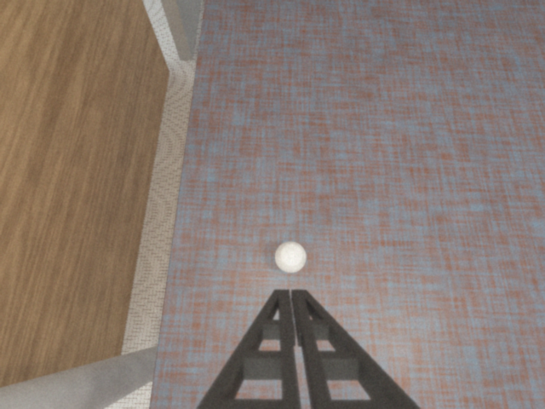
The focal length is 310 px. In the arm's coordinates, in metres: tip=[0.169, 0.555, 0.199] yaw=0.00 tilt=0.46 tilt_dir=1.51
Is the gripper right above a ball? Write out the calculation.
Ball: at (290, 256)
Spot straight below the gripper: (271, 309)
Error right in the picture ≈ 0.022 m
Error up in the picture ≈ 0.060 m
Picture right, in the arm's axes = (cos(yaw), sin(yaw)) = (cos(0.00), sin(0.00)) = (1.000, 0.000)
Picture up, in the arm's axes = (-sin(yaw), cos(yaw)) = (0.000, 1.000)
Move = error right · picture right + error up · picture up = 0.022 · (1.000, 0.000) + 0.060 · (0.000, 1.000) = (0.022, 0.060) m
New position = tip + move = (0.169, 0.555) + (0.022, 0.060) = (0.191, 0.615) m
Distance to move = √(0.022² + 0.060²) = 0.064 m
Lined up (within 0.02 m)? 0.064 ≥ 0.02, so no
